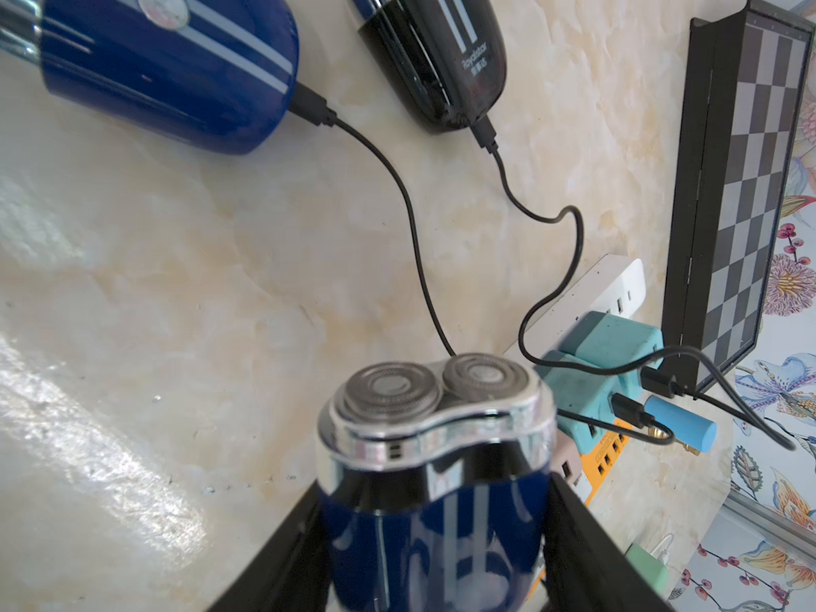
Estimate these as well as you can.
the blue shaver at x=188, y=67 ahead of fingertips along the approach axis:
50 mm
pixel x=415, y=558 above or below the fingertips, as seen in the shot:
below
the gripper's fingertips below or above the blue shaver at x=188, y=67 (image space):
below
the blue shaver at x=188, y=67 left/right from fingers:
70 mm left
